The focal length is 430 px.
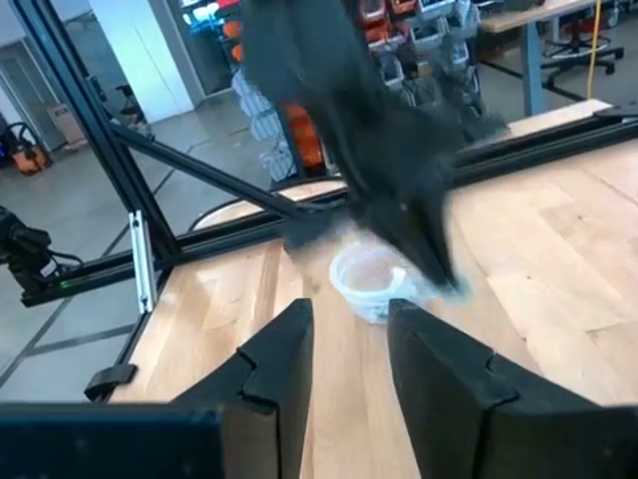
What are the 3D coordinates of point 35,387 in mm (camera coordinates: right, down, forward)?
(-1360, 710, 1997)

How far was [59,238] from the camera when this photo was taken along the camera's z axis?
10.720 ft

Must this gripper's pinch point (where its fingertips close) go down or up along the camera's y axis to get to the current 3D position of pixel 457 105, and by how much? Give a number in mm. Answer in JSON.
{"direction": "up", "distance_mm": 96}

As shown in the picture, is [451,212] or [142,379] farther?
[451,212]

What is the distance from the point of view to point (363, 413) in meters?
0.347

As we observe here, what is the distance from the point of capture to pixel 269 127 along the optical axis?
265.7 cm

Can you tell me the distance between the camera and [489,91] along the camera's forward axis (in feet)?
10.275

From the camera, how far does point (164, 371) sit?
0.463m

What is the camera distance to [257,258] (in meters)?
0.618

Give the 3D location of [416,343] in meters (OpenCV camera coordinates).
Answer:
(0.019, 0.020, 0.083)

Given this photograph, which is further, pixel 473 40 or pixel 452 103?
pixel 473 40

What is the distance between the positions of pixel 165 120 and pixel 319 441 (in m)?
5.615

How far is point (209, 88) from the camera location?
17.277 ft

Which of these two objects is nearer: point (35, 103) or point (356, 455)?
point (356, 455)

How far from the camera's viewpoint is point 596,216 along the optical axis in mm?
474

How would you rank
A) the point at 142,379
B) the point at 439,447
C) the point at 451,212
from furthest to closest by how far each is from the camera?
the point at 451,212 → the point at 142,379 → the point at 439,447

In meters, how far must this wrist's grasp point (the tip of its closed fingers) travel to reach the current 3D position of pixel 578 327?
0.328

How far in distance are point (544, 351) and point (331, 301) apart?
0.218 m

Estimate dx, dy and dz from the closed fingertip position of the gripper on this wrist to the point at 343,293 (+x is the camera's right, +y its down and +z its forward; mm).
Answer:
(16, 32, 302)

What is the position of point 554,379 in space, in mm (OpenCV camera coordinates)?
(176, 105, 323)

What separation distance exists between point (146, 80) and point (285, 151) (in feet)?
10.708

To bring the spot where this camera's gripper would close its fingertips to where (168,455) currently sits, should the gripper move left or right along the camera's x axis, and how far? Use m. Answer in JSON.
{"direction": "left", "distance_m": 0.020}

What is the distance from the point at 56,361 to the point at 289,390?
2.550m

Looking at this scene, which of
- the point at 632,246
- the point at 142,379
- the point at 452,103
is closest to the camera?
the point at 452,103

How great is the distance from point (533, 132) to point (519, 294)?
346 mm

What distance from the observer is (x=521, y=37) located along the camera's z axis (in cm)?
215.4

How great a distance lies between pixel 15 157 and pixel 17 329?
339.5 centimetres
